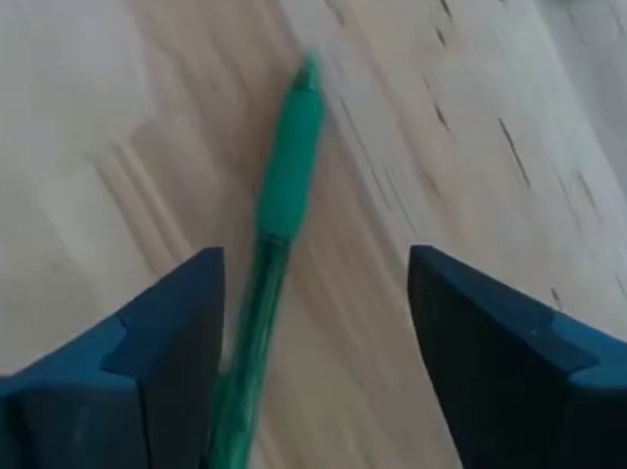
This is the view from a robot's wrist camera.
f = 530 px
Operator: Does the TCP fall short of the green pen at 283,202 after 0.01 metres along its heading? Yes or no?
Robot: yes
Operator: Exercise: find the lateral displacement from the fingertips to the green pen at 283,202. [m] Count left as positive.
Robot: 0.008
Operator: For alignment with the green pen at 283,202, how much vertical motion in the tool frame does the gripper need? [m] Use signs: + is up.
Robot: 0.005
